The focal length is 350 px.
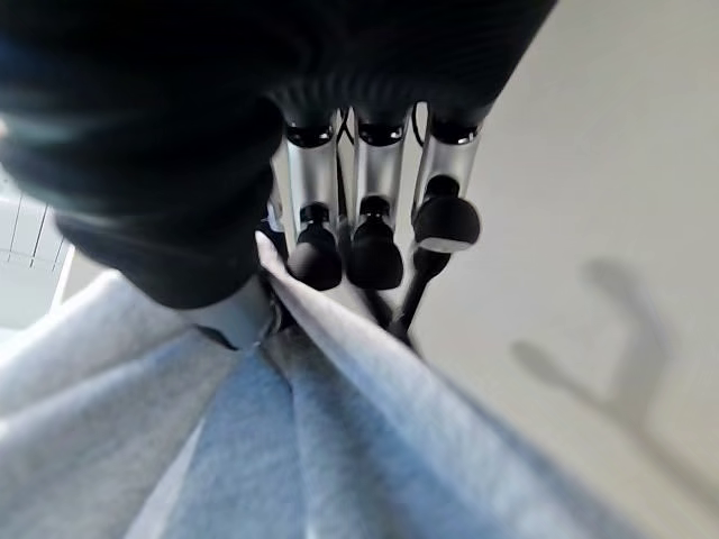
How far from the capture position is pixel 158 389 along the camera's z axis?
0.349 ft

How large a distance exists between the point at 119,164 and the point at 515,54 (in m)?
0.078

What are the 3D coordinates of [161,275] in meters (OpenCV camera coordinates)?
(-0.038, -0.002, 0.074)

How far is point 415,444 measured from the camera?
92mm

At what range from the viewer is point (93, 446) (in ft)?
0.325

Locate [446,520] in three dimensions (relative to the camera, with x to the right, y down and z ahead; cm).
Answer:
(2.5, 5.7, 8.6)

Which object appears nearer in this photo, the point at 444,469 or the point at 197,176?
the point at 197,176

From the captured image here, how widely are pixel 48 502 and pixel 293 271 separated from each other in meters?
0.093

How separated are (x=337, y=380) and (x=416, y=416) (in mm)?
24

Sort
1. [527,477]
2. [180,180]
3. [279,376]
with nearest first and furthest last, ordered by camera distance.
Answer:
[180,180]
[527,477]
[279,376]

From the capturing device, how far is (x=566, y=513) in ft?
0.274

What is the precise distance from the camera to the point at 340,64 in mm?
66

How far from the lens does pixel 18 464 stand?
0.095 meters

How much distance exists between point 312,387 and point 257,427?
1.9cm

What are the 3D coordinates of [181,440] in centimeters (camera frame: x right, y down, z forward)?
(-4.7, 4.5, 10.4)

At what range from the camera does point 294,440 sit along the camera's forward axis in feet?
0.320

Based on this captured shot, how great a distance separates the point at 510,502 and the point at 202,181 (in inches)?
3.81

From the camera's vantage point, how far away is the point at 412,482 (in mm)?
90

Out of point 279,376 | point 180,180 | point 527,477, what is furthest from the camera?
point 279,376

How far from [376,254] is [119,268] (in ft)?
0.281

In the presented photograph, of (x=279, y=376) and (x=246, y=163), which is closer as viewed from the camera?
(x=246, y=163)

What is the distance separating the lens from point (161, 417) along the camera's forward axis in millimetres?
105
